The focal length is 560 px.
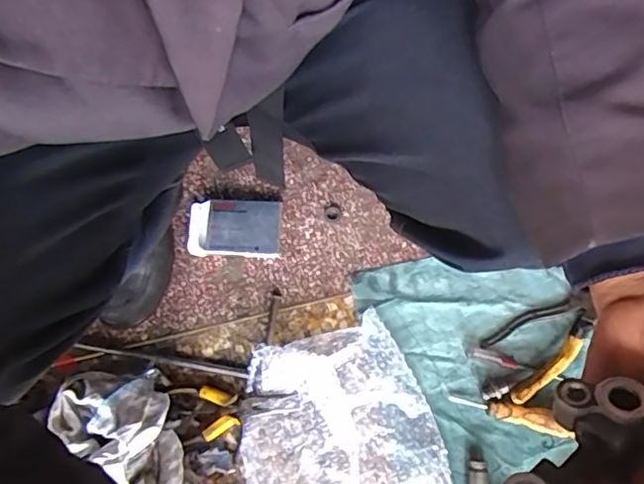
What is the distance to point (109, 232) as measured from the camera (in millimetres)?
372

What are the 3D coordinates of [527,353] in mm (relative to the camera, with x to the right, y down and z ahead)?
(236, 128, 644)

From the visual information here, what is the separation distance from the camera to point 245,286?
67.6cm

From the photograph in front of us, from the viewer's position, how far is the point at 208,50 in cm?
25.9

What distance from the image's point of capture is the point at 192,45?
0.824 feet

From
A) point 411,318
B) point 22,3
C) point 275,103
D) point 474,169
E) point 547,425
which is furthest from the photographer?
point 411,318

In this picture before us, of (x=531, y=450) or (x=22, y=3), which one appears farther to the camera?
(x=531, y=450)

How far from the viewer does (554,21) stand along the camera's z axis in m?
0.269

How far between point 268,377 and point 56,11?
47.3cm

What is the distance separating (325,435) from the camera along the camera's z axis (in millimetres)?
606

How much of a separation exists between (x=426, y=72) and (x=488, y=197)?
8.6 centimetres

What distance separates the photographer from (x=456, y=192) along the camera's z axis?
341 millimetres

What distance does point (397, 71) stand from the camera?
0.355 meters

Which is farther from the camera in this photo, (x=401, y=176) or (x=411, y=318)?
(x=411, y=318)

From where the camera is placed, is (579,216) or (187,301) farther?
(187,301)

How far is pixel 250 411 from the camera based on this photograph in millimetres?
616

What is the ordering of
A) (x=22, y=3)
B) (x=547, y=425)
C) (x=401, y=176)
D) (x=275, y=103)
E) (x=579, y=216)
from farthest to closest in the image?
1. (x=547, y=425)
2. (x=275, y=103)
3. (x=401, y=176)
4. (x=579, y=216)
5. (x=22, y=3)

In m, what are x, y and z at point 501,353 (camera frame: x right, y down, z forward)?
(0.206, 0.128, 0.641)

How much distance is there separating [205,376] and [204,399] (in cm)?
3.2

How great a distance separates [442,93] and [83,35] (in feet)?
0.665

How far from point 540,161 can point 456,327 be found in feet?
1.351

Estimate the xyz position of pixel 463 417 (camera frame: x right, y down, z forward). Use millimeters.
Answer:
(158, 195, 625)

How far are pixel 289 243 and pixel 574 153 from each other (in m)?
0.465
